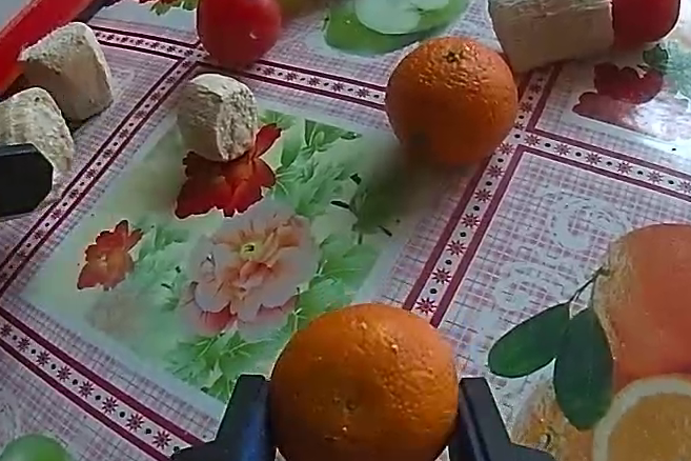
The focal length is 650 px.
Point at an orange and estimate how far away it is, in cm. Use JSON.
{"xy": [364, 397], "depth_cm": 10.2}
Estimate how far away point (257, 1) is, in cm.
20.8
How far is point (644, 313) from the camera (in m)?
0.147
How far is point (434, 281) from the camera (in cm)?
16.3
